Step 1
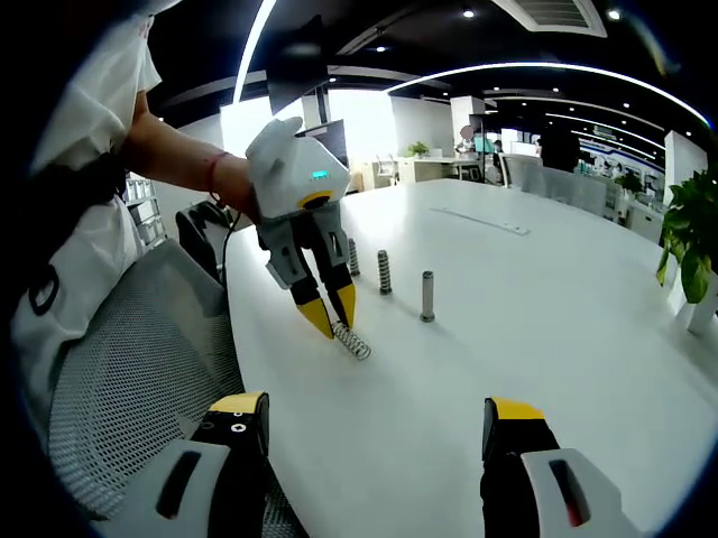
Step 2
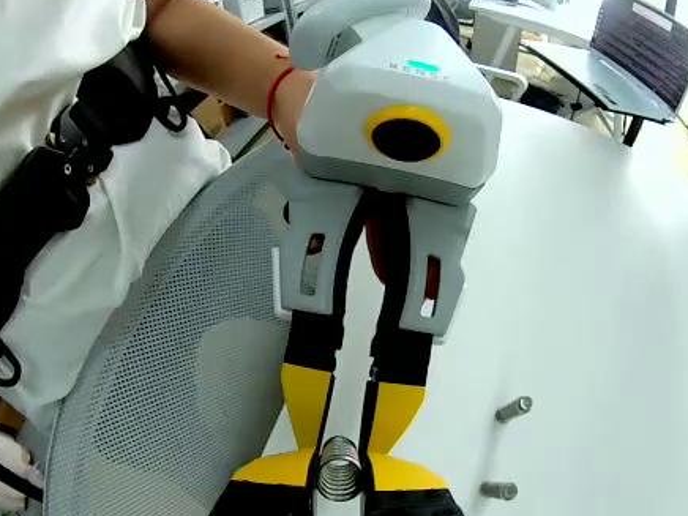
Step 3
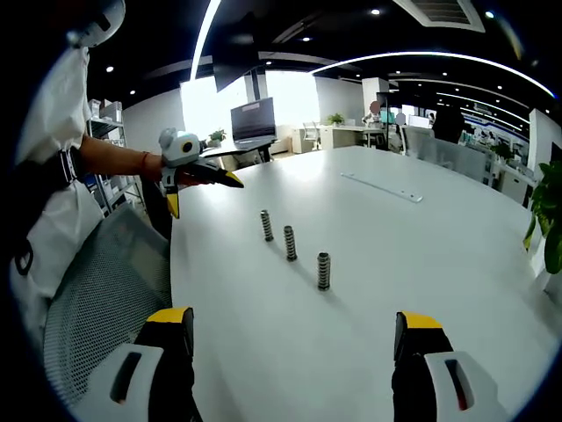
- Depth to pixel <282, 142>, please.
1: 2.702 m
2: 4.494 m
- 2
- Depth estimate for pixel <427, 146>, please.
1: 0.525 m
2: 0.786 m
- 2
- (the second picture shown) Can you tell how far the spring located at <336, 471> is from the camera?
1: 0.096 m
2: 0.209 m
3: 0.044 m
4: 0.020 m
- 1
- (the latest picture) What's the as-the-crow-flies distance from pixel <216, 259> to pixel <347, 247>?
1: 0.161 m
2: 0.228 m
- 2
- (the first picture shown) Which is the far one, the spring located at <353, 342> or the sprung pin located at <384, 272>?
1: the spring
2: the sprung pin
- 2
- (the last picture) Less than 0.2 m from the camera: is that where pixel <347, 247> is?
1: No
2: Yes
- 1
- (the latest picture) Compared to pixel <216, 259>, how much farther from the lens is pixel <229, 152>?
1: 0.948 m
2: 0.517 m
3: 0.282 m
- 2
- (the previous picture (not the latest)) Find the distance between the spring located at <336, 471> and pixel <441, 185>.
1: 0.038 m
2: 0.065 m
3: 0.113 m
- 3
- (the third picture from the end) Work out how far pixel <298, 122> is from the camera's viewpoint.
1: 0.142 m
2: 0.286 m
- 1
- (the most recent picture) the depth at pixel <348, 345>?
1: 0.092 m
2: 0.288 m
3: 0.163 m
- 3
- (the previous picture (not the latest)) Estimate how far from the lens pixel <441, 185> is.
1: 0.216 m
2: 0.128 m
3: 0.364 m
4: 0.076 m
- 2
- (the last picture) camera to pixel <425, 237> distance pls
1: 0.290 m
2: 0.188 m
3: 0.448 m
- 1
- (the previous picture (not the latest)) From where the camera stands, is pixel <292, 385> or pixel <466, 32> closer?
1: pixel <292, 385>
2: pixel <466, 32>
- 1
